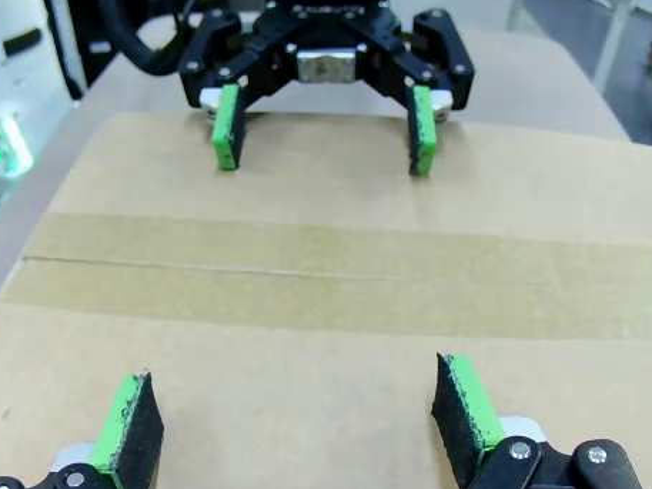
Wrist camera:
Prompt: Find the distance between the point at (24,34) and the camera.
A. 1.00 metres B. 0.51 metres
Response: B.

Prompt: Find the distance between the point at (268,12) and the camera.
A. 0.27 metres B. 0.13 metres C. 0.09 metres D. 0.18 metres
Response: A.

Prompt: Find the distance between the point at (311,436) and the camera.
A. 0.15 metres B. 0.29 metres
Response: A.

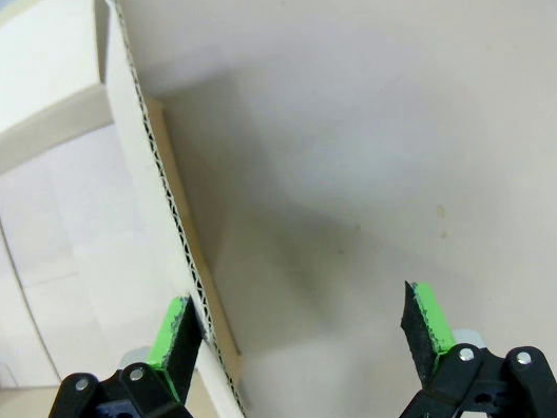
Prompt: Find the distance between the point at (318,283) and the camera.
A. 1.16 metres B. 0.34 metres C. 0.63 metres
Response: B.

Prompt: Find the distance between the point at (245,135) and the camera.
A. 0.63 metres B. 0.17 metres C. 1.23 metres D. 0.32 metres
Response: D.

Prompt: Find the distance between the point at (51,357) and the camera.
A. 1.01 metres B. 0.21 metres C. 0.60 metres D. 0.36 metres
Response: D.

